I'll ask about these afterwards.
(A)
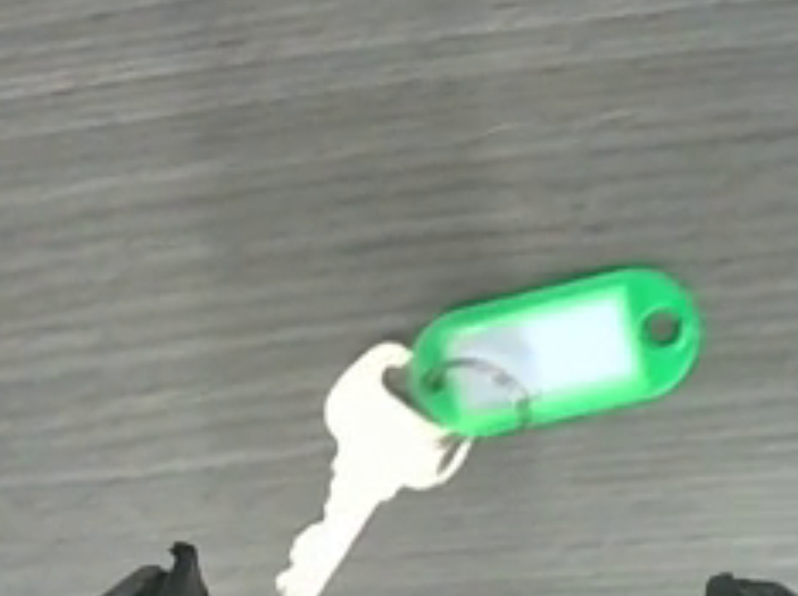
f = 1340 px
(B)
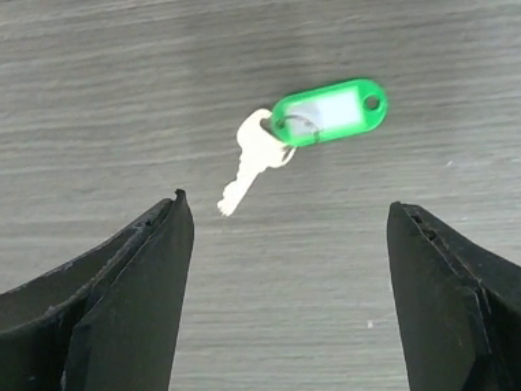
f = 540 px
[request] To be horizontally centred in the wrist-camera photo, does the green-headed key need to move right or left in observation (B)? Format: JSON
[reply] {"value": "left"}
